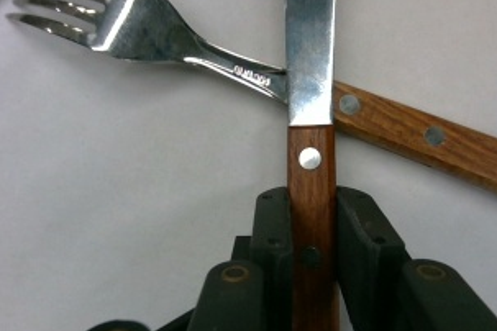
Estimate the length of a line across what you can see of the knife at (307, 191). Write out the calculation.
Physical size ≈ 1.2 cm
Edge pixels: (289, 191), (335, 191)
Size in pixels = 335 - 289 = 46 px
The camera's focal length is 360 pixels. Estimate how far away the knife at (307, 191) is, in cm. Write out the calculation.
Depth = focal length · physical size / size in pixels = 360 · 1.2 / 46 = 9.4 cm
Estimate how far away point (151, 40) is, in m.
0.106
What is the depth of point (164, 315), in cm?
11.4
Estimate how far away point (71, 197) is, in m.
0.116
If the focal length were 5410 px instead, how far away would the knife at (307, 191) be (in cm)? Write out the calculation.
Depth = focal length · physical size / size in pixels = 5410 · 1.2 / 46 = 141.1 cm
